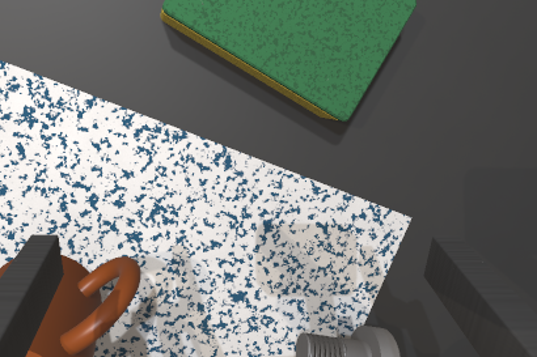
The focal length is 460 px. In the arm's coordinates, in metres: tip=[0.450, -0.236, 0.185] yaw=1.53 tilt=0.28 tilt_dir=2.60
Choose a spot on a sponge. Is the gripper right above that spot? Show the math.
Sponge: at (287, 3)
Going straight down, the gripper lands at: (188, 162)
Gap right in the picture ~ 0.046 m
Gap up in the picture ~ 0.085 m
Picture right, in the arm's axes = (cos(yaw), sin(yaw)) = (cos(1.53), sin(1.53)) = (0.041, 0.999)
Picture up, in the arm's axes = (-sin(yaw), cos(yaw)) = (-0.999, 0.041)
Move = gap right * picture right + gap up * picture up = 0.046 * (0.041, 0.999) + 0.085 * (-0.999, 0.041) = (-0.083, 0.049) m
Target = tip + move = (0.450, -0.236) + (-0.083, 0.049) = (0.367, -0.187) m
Length of the move = sqrt((-0.083)**2 + 0.049**2) = 0.096 m
Lined up (within 0.02 m)? 0.096 >= 0.02, so no
